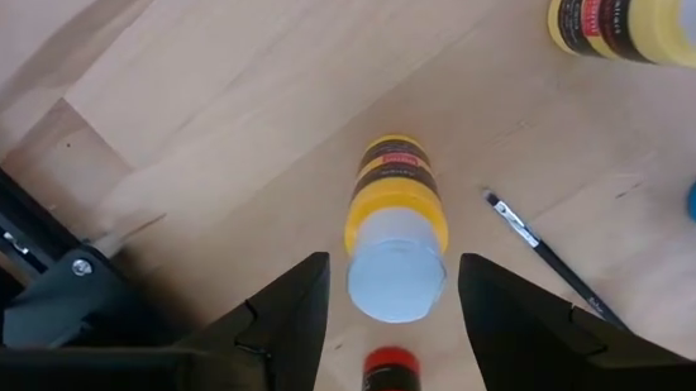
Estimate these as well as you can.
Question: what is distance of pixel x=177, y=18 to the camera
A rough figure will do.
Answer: It's 7 inches away.

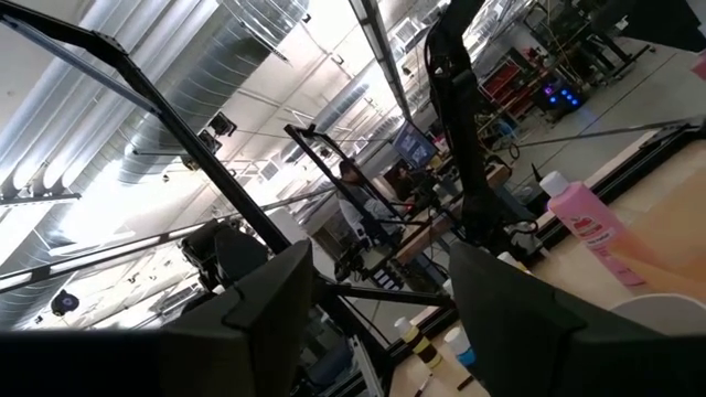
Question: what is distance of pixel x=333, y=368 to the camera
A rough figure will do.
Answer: It's 104 inches away.

